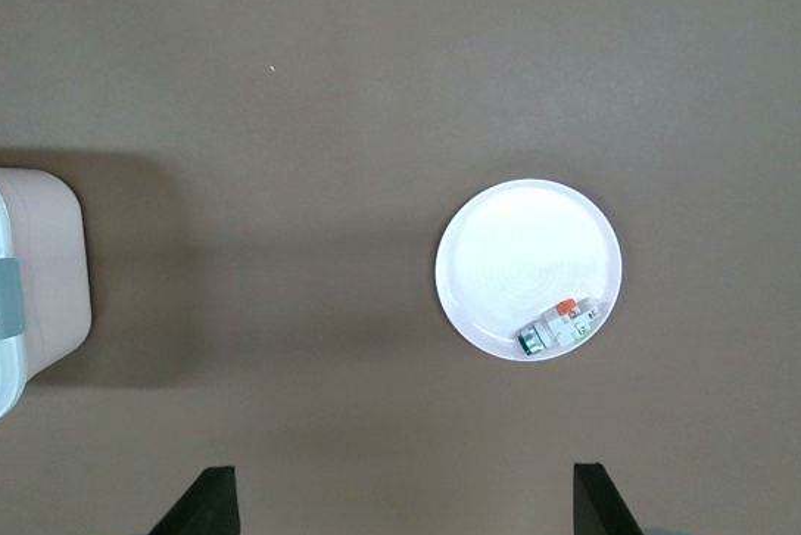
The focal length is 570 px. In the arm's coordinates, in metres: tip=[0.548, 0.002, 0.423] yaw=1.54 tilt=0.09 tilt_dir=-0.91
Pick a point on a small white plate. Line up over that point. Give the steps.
Small white plate: pixel (530, 243)
Where the gripper would land: (459, 253)
Offset right in the image ≈ 0.072 m
Offset up in the image ≈ 0.009 m
Image right, in the arm's axes = (cos(yaw), sin(yaw)) = (cos(1.54), sin(1.54)) = (0.031, 1.000)
Image up, in the arm's axes = (-sin(yaw), cos(yaw)) = (-1.000, 0.031)
Move = offset right × image right + offset up × image up = 0.072 × (0.031, 1.000) + 0.009 × (-1.000, 0.031) = (-0.007, 0.072) m
Target = tip + move = (0.548, 0.002) + (-0.007, 0.072) = (0.541, 0.074) m
Distance to move = √((-0.007)² + 0.072²) = 0.072 m
Lined up to begin with (within 0.02 m)? 0.072 ≥ 0.02, so no
